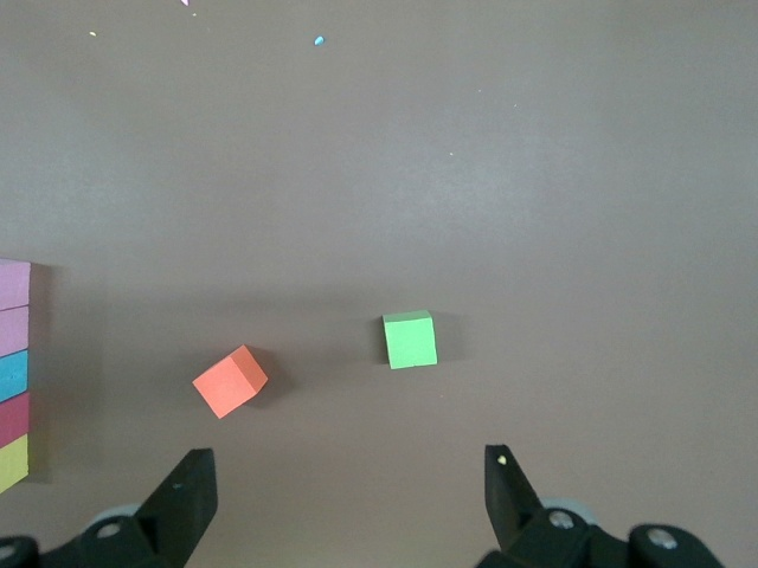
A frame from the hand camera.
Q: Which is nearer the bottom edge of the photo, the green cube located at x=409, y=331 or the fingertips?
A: the fingertips
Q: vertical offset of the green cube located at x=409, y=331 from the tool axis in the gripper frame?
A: down 4.3 centimeters
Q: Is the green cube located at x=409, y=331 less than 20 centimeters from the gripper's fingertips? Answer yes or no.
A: no
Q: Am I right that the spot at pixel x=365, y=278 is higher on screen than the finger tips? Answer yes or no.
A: yes
